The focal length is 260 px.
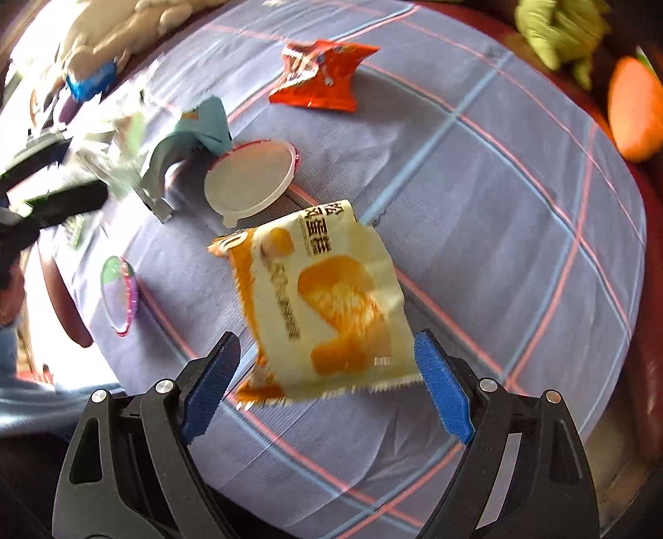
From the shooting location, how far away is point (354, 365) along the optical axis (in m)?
0.12

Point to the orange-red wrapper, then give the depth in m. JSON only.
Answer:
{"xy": [323, 79], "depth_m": 0.168}

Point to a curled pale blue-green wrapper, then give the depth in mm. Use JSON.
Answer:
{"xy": [186, 145], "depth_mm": 167}

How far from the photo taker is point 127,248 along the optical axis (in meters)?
0.19

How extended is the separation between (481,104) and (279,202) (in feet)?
0.76

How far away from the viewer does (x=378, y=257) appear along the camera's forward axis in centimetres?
13.9

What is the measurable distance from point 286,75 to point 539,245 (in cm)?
27.2

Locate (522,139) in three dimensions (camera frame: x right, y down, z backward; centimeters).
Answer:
(20.1, -13.1, -18.0)

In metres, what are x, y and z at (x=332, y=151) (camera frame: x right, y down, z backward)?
(0.003, -0.093, -0.189)

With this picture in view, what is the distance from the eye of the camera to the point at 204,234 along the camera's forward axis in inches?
7.30

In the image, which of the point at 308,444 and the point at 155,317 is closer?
the point at 308,444

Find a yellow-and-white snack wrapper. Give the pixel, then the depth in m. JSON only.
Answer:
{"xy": [331, 298], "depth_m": 0.128}

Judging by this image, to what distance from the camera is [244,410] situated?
16.2 cm

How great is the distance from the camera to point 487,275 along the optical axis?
0.17 metres

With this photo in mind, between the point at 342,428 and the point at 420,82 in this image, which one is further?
the point at 420,82

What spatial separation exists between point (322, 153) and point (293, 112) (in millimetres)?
57

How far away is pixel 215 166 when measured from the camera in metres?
0.16

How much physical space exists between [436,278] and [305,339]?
0.338 feet

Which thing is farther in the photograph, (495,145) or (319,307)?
(495,145)

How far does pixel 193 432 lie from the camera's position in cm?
6.0
